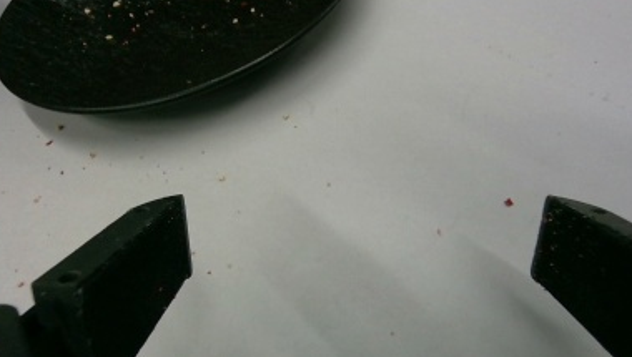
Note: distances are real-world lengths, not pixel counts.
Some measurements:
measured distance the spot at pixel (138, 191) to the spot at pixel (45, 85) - 75 mm
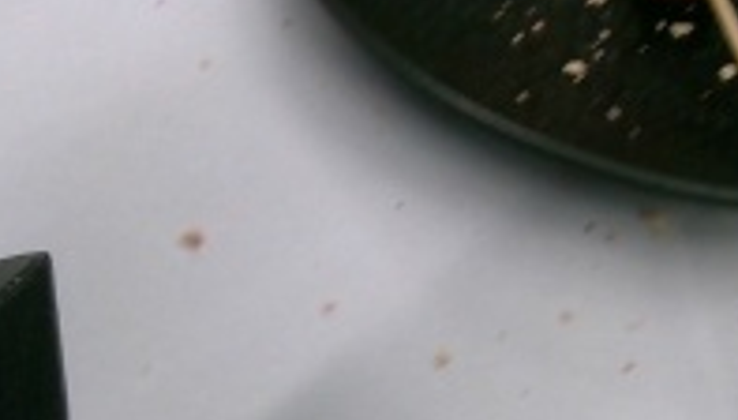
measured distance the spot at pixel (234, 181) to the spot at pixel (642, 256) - 87 mm
